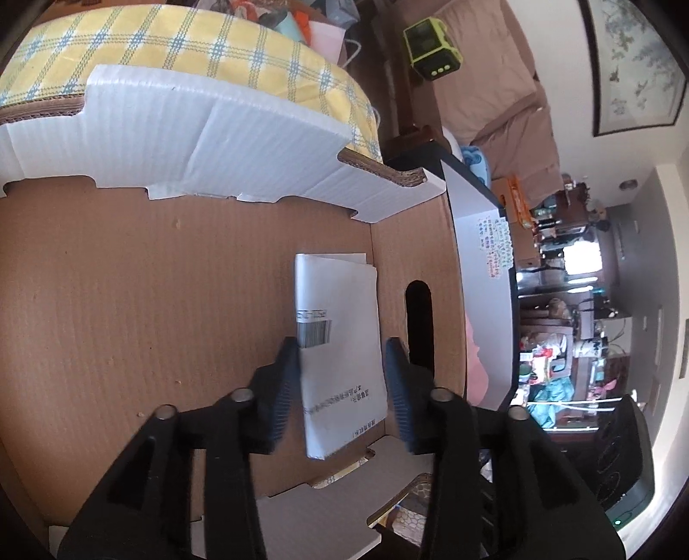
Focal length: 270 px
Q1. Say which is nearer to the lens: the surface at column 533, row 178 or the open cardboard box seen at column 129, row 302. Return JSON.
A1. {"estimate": "open cardboard box seen at column 129, row 302"}

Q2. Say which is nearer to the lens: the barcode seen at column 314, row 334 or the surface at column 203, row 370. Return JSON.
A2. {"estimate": "surface at column 203, row 370"}

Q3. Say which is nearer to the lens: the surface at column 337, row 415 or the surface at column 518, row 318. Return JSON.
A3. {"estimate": "surface at column 337, row 415"}

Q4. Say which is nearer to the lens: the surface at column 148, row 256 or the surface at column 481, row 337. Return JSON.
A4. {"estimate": "surface at column 148, row 256"}

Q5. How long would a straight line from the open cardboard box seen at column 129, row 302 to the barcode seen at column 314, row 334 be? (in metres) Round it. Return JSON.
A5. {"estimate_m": 0.09}

